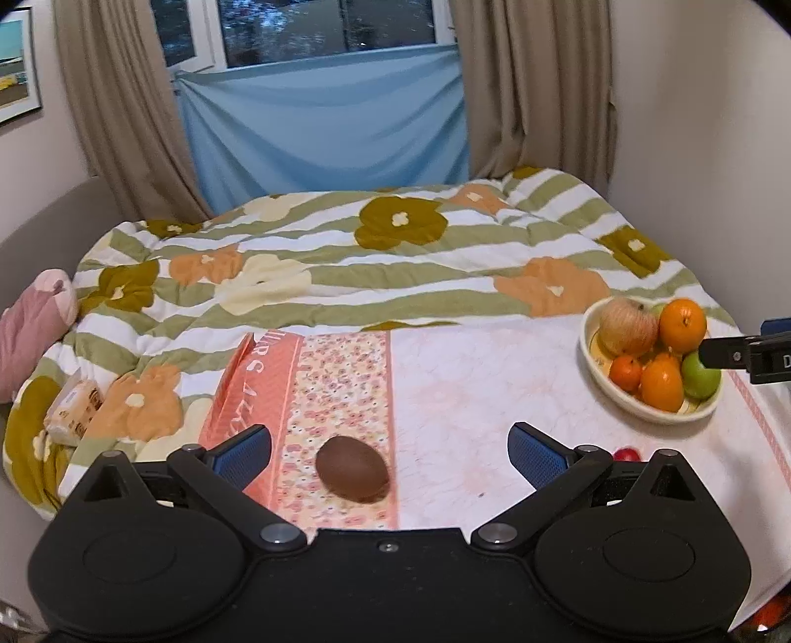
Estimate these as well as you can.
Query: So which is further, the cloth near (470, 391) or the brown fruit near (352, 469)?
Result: The cloth is the farther one.
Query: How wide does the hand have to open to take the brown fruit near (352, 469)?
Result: Looks like 66 millimetres.
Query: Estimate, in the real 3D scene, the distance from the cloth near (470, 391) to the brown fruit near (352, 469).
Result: Approximately 151 millimetres.
